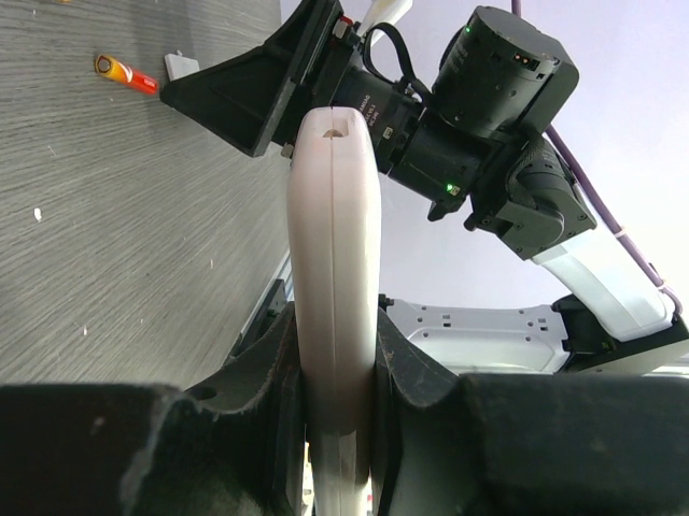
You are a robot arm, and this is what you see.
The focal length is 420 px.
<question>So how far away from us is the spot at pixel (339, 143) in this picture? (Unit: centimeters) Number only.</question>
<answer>8.2</answer>
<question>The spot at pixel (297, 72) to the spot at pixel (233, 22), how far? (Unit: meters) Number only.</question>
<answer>0.218</answer>
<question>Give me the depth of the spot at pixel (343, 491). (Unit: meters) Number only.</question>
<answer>0.110</answer>
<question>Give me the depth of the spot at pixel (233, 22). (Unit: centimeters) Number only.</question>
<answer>40.3</answer>
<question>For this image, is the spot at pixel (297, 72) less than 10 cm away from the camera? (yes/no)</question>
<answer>no</answer>
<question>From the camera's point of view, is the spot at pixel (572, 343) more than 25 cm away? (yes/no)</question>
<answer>yes</answer>
